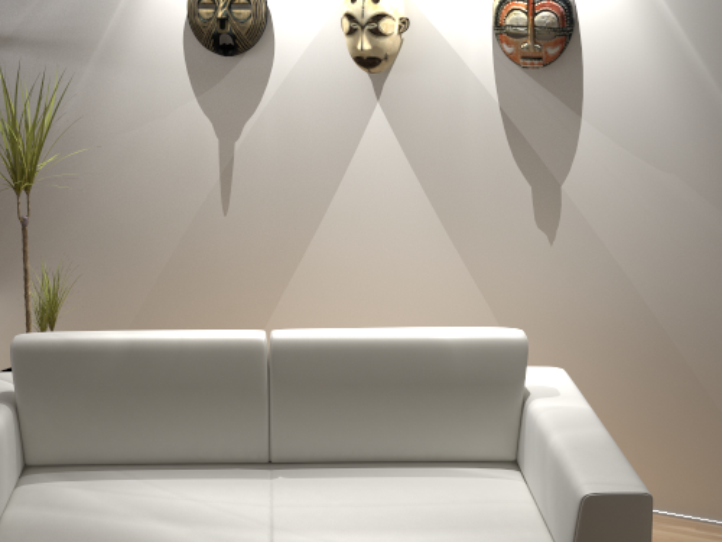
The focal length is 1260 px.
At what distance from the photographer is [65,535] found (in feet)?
10.4

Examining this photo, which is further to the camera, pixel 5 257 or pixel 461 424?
pixel 5 257

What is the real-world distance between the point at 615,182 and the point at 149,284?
5.86 ft

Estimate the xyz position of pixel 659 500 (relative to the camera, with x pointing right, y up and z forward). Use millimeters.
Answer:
(948, -725, 4266)

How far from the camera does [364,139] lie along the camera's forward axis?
4.32 m

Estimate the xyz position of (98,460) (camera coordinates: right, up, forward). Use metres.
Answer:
(-0.73, -0.53, 3.57)

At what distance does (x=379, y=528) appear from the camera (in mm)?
3234

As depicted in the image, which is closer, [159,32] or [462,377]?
[462,377]

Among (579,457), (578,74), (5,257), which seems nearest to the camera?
(579,457)

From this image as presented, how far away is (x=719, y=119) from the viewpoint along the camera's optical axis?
153 inches

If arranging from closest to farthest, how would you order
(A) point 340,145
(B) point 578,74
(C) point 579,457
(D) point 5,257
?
(C) point 579,457
(B) point 578,74
(A) point 340,145
(D) point 5,257

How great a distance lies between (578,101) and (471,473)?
48.8 inches

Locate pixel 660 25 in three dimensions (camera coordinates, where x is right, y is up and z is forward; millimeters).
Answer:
(911, 751, 3887)

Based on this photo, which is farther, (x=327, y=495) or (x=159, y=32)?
(x=159, y=32)

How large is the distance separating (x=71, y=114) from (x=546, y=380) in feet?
6.91

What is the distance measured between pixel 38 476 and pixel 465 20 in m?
1.94

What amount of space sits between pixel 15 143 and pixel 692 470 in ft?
7.93

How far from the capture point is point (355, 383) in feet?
11.8

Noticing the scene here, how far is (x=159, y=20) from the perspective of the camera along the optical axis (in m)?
4.50

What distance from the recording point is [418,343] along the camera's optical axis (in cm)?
363

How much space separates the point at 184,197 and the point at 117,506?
5.20ft

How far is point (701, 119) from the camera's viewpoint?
3918 mm

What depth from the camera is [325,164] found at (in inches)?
173
